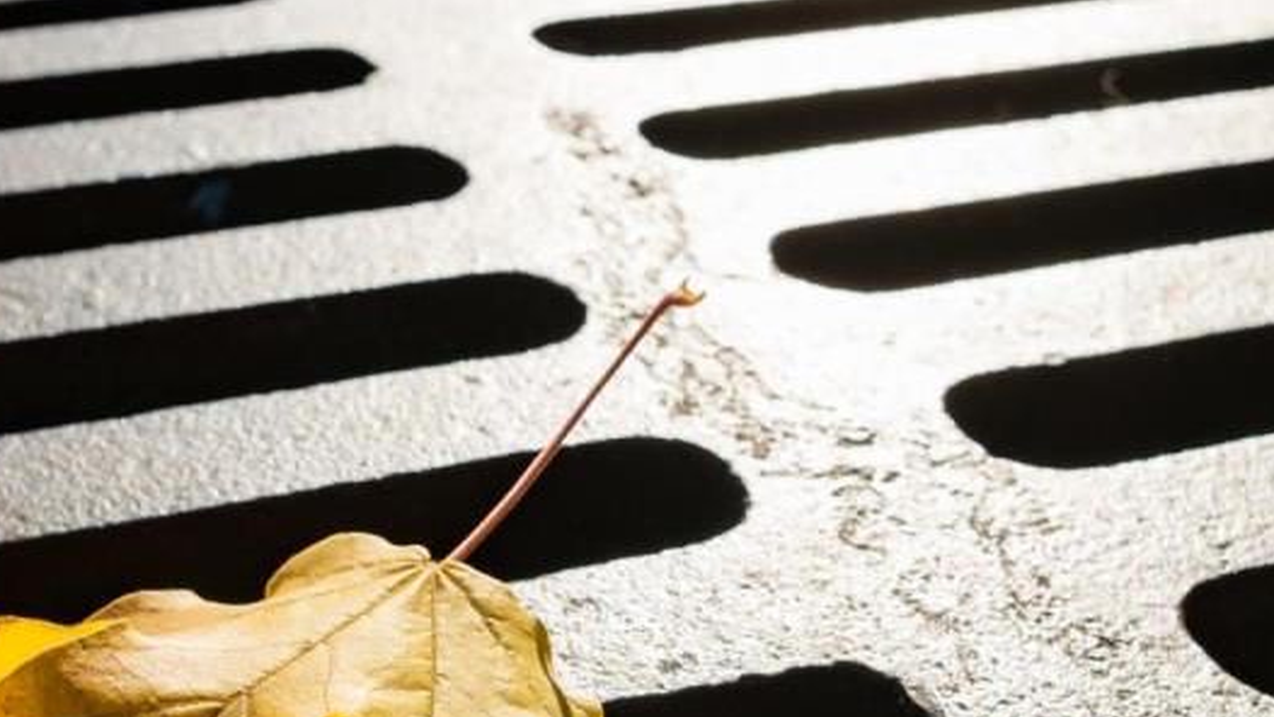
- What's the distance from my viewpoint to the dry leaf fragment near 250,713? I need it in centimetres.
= 25.9
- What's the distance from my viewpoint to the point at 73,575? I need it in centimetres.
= 30.1
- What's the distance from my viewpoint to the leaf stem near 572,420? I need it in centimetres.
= 29.9
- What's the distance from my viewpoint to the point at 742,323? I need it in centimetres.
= 32.9
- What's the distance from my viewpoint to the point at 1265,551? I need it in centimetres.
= 29.0
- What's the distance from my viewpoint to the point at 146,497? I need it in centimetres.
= 29.9
